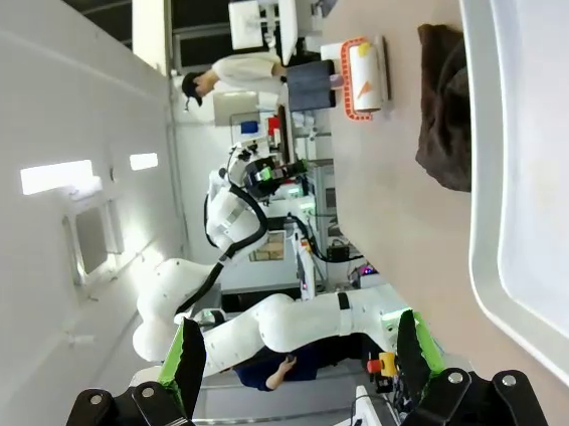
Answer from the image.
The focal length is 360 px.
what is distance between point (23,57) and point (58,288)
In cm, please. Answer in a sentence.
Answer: Taking depth into account, point (23,57) and point (58,288) are 160 cm apart.
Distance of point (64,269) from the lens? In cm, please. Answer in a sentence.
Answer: The estimated depth of point (64,269) from the camera is 228 cm.
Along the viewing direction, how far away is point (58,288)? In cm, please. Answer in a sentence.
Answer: From the viewpoint of this photo, point (58,288) is 216 cm away.
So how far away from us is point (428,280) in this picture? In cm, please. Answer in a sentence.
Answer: The range from the camera to point (428,280) is 48 cm.
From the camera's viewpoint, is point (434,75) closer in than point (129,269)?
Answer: Yes
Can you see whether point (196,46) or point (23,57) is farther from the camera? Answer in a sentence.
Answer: When point (196,46) and point (23,57) are compared by camera distance, the farther is point (196,46).
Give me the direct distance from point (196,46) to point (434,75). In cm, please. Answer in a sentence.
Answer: The Euclidean distance from point (196,46) to point (434,75) measures 575 cm.
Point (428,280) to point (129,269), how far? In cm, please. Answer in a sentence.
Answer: Between point (428,280) and point (129,269), the distance is 349 cm.
